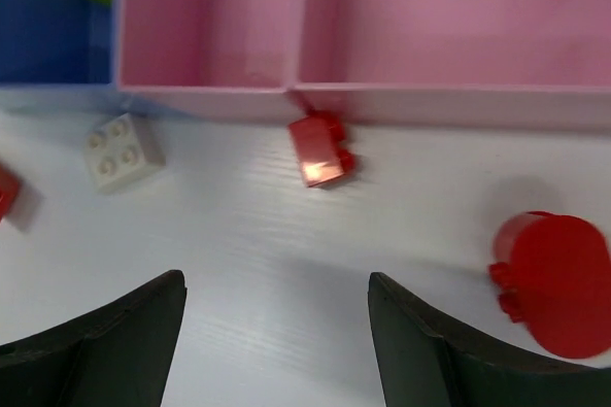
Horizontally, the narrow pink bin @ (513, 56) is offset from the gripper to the right.
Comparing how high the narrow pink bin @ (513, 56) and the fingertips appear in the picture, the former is higher.
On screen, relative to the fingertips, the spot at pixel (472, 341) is lower.
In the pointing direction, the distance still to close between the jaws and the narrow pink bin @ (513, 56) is 10 cm.
